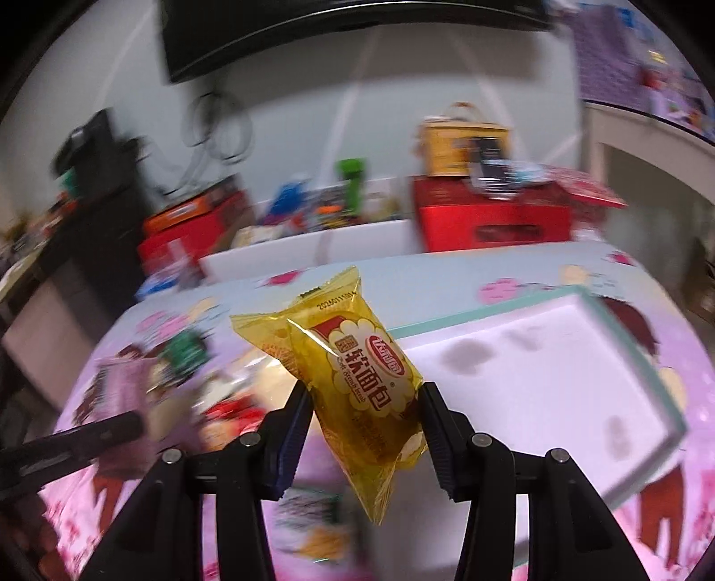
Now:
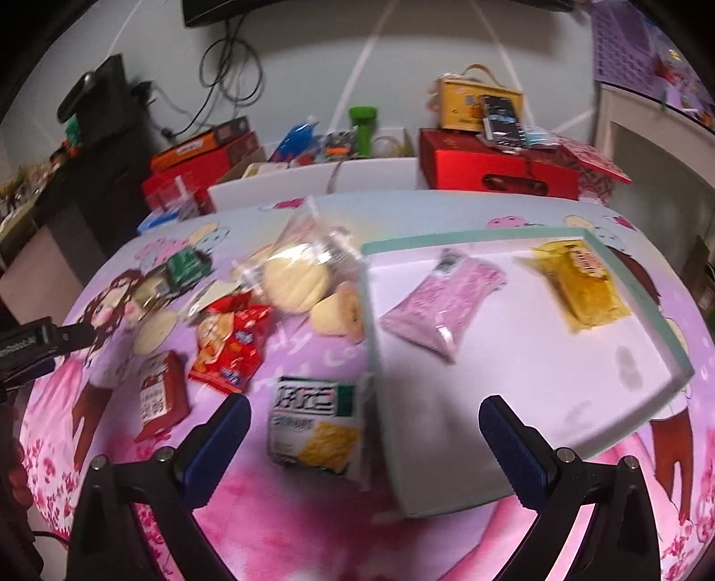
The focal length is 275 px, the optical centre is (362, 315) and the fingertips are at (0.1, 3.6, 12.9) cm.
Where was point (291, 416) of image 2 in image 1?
[291, 521]
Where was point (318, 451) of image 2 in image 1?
[315, 549]
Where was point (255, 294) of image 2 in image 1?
[254, 397]
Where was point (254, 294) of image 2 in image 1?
[252, 398]
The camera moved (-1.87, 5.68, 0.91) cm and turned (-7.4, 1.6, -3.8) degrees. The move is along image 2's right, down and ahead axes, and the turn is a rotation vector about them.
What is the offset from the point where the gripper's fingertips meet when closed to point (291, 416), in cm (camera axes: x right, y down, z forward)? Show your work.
Match in image 1: (291, 521)
Lens distortion: too large to triangulate
Estimated depth ≈ 15.2 cm
Right of the camera ≈ -4.3 cm
Down from the camera ≈ 6.0 cm
From the fingertips = (right, down, depth) − fingertips = (-4.3, 6.0, 15.2) − (0.1, 3.6, 12.9) = (-4.4, 2.4, 2.3) cm
Between the fingers? no
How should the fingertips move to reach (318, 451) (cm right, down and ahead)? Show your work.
Match in image 1: (315, 549)
Lens distortion: too large to triangulate
Estimated depth ≈ 13.7 cm
Right of the camera ≈ -2.4 cm
Down from the camera ≈ 7.5 cm
From the fingertips = (right, down, depth) − fingertips = (-2.4, 7.5, 13.7) − (0.1, 3.6, 12.9) = (-2.5, 3.9, 0.8) cm
Between the fingers? no
